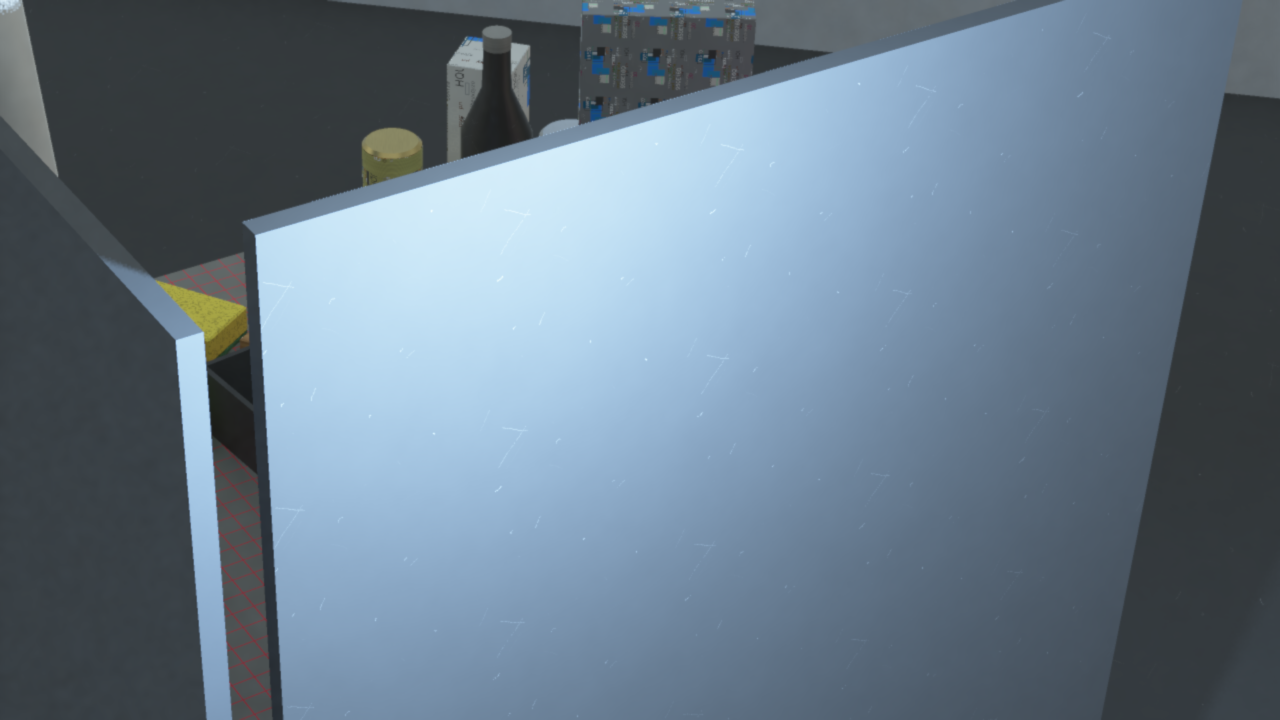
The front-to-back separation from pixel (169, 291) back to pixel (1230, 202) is 205 cm.
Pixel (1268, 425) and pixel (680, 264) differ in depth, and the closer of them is pixel (680, 264).
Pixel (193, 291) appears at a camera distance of 252 cm.
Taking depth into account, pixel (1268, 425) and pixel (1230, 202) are 75 cm apart.
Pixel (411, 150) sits 262 cm from the camera.
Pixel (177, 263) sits 424 cm from the camera.
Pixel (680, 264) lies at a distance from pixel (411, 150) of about 85 cm.
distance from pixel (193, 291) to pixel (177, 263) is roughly 176 cm
